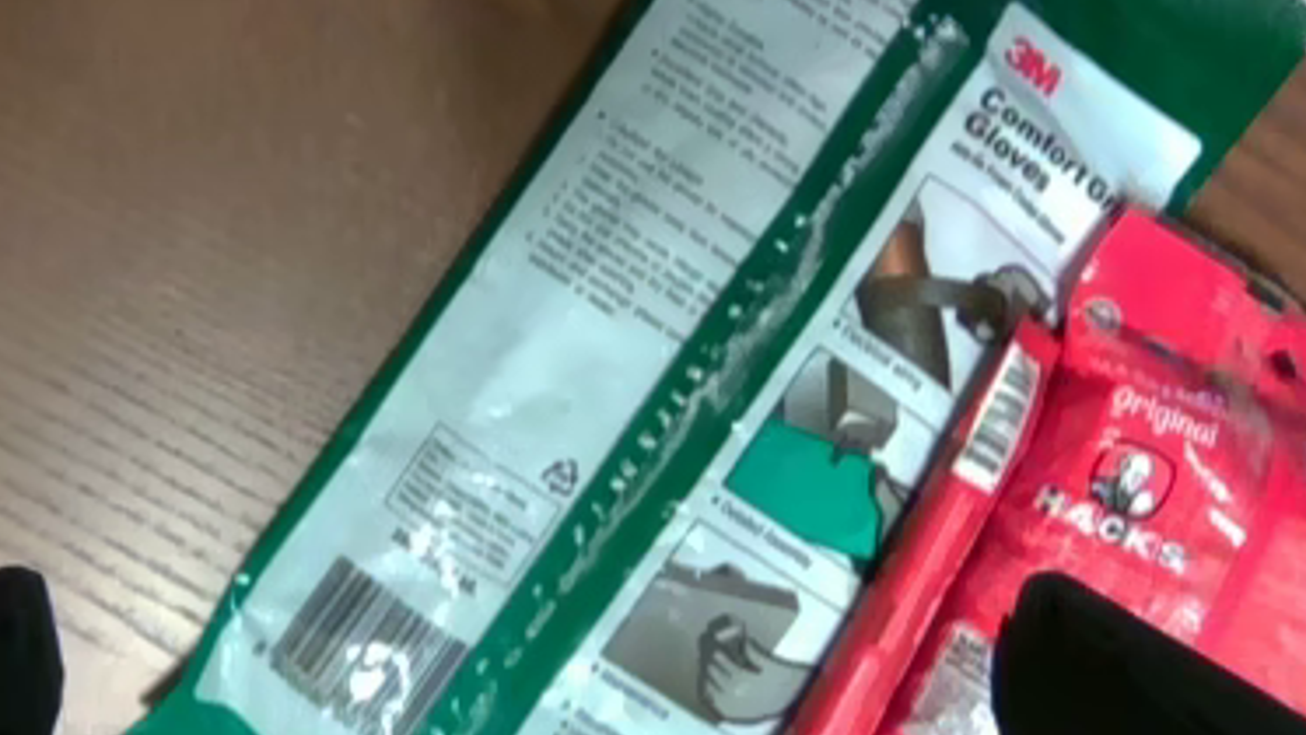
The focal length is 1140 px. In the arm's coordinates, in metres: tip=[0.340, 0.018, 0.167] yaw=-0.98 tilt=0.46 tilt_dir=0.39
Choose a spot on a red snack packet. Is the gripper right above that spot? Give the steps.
Red snack packet: at (1230, 488)
Spot straight below the gripper: (444, 374)
Error right in the picture ≈ 0.171 m
Error up in the picture ≈ -0.022 m
Picture right, in the arm's axes = (cos(yaw), sin(yaw)) = (cos(-0.98), sin(-0.98)) = (0.557, -0.830)
Picture up, in the arm's axes = (-sin(yaw), cos(yaw)) = (0.830, 0.557)
Move = error right × picture right + error up × picture up = 0.171 × (0.557, -0.830) + (-0.022) × (0.830, 0.557) = (0.077, -0.154) m
Goal = tip + move = (0.340, 0.018) + (0.077, -0.154) = (0.417, -0.136) m
Length of the move = √(0.077² + (-0.154)²) = 0.172 m
Lined up (within 0.02 m)? 0.172 ≥ 0.02, so no
